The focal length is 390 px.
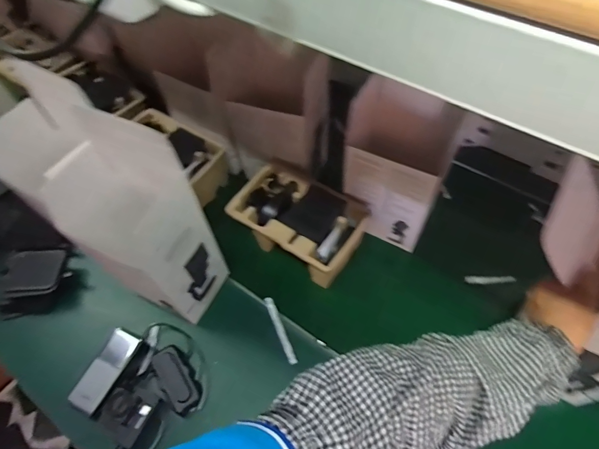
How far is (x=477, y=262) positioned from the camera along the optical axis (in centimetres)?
81.6

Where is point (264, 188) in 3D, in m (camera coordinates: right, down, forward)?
(-0.068, -0.070, 0.751)

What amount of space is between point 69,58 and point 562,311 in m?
1.256

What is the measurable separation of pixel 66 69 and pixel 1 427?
1042mm

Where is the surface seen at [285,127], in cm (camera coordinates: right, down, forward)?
(-2.4, -17.4, 69.5)

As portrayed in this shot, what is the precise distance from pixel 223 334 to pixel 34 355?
15.85 inches

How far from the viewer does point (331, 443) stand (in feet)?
0.822

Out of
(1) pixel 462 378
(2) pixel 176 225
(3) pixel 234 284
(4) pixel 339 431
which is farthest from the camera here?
(3) pixel 234 284

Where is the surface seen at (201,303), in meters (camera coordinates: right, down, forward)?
(-0.176, 0.142, 0.700)

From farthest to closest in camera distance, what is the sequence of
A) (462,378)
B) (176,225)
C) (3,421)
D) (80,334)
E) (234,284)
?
1. (3,421)
2. (80,334)
3. (234,284)
4. (176,225)
5. (462,378)

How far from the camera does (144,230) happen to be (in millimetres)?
487

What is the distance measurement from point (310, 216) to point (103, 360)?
1.382 feet

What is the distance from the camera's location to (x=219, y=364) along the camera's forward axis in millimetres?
666

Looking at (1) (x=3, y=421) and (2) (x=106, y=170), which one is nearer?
(2) (x=106, y=170)

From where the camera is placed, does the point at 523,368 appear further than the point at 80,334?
No

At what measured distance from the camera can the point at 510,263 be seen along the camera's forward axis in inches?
31.09

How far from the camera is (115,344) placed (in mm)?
645

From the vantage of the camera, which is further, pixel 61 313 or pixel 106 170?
pixel 61 313

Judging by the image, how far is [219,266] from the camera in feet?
2.300

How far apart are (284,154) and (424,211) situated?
0.921 ft

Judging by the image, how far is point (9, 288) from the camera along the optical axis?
2.403 ft

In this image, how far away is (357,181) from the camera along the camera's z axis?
2.172 ft

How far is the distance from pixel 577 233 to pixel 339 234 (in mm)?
347
